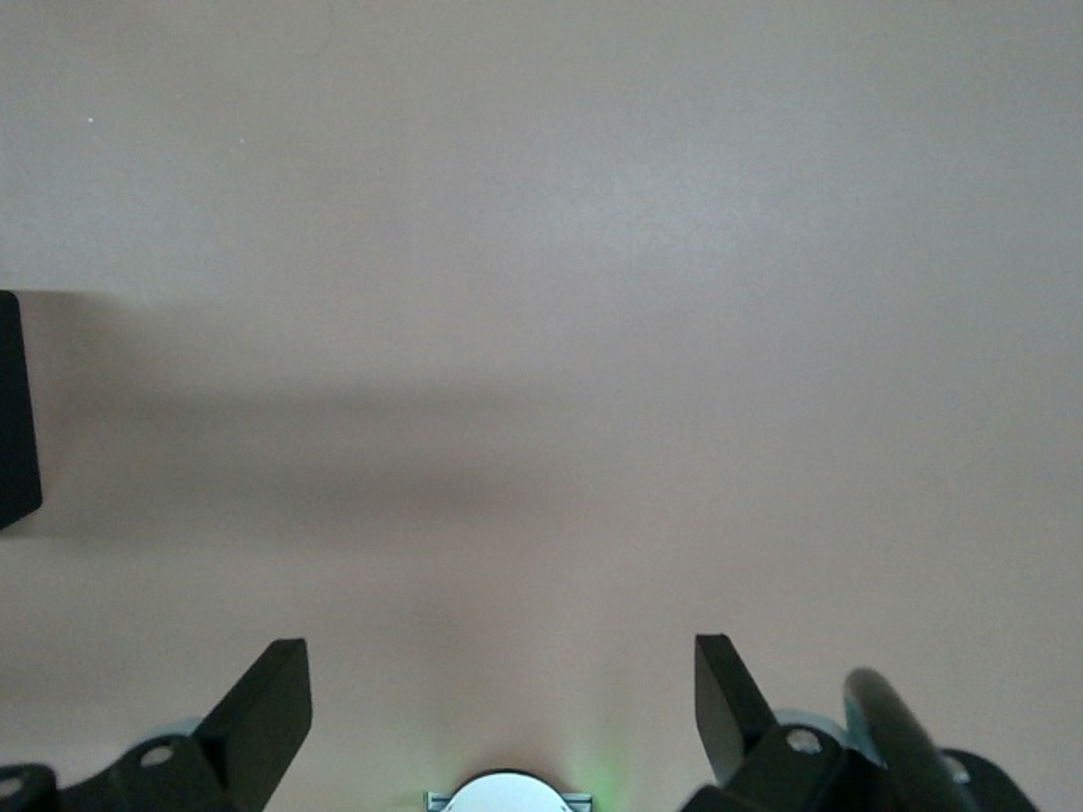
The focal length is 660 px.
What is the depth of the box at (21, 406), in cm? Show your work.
Real size ≈ 20.5 cm
Endpoints: (21, 312), (21, 518)
Size in the image = 518 - 312 = 206 px
Depth = focal length × real size / size in the image = 660 × 20.5 / 206 = 65.7 cm
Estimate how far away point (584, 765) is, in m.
0.73
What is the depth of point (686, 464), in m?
0.66
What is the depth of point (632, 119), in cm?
60.3
